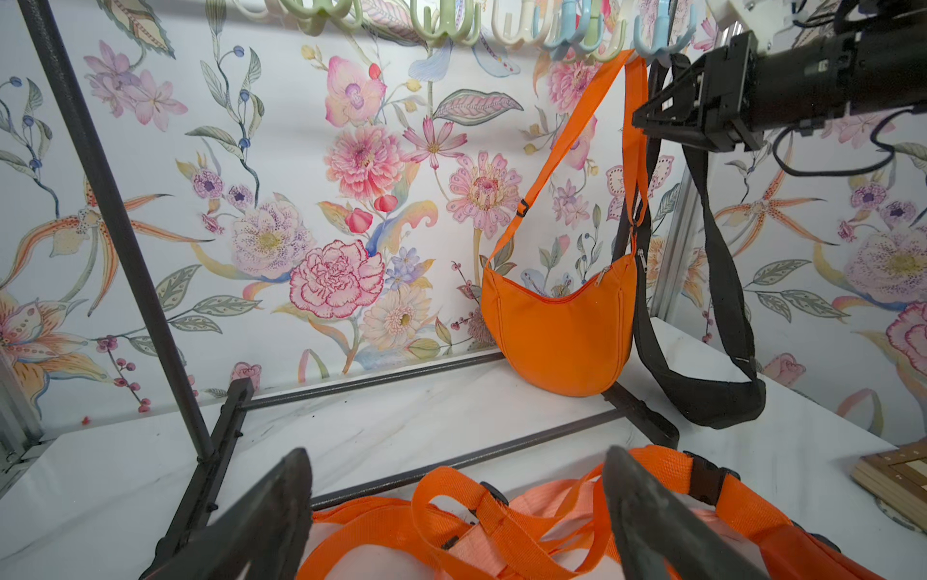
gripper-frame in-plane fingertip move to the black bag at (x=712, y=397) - right by 305 millimeters; down by 202 millimeters
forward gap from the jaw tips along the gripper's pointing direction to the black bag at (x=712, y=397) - 227 millimeters
